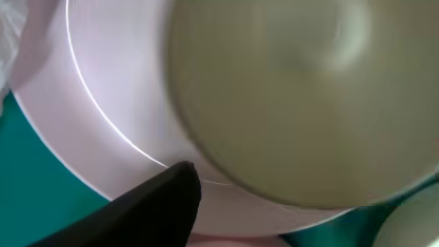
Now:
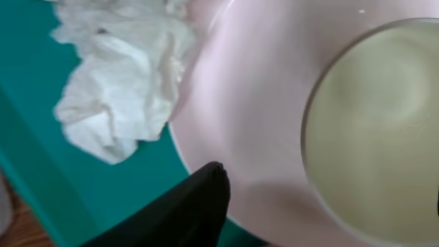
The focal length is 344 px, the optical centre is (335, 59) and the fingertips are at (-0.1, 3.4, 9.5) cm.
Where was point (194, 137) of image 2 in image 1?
[63, 110]
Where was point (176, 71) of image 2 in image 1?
[9, 19]
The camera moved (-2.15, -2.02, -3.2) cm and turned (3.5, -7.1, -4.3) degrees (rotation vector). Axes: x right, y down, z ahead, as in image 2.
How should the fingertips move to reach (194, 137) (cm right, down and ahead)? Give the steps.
Match in image 1: (63, 110)
Lens distortion: small
With the camera's turn undone = (63, 110) rotated by (-3.5, 7.1, 4.3) degrees = (121, 109)
Shift in x = 121 - 194 = -73 px
Pixels from centre = 121 - 335 = -214 px
Depth = (focal length * move right - pixels from centre * move ahead) / shift = (344 * (-2.15) - (-214) * (-3.2)) / (-73) = (-739.6 - 684.8) / (-73) = -1424.4 / (-73) = 19.5 cm
Right of the camera = (x - centre x) * depth / focal length = (194 - 335) * 19.5 / 344 = -8.0 cm
Down from the camera = (y - centre y) * depth / focal length = (137 - 59) * 19.5 / 344 = 4.4 cm
Offset = (right, down, depth) - fingertips = (-8.0, 4.4, 19.5) - (-0.1, 3.4, 9.5) = (-7.9, 1.0, 10.0) cm
Between the fingers? no
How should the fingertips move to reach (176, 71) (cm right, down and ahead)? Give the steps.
Match in image 1: (9, 19)
Lens distortion: small
With the camera's turn undone = (9, 19) rotated by (-3.5, 7.1, 4.3) degrees = (86, 23)
Shift in x = 86 - 176 = -90 px
Pixels from centre = 86 - 335 = -249 px
Depth = (focal length * move right - pixels from centre * move ahead) / shift = (344 * (-2.15) - (-249) * (-3.2)) / (-90) = (-739.6 - 796.8) / (-90) = -1536.4 / (-90) = 17.1 cm
Right of the camera = (x - centre x) * depth / focal length = (176 - 335) * 17.1 / 344 = -7.9 cm
Down from the camera = (y - centre y) * depth / focal length = (71 - 59) * 17.1 / 344 = 0.6 cm
Offset = (right, down, depth) - fingertips = (-7.9, 0.6, 17.1) - (-0.1, 3.4, 9.5) = (-7.8, -2.8, 7.6) cm
Between the fingers? no
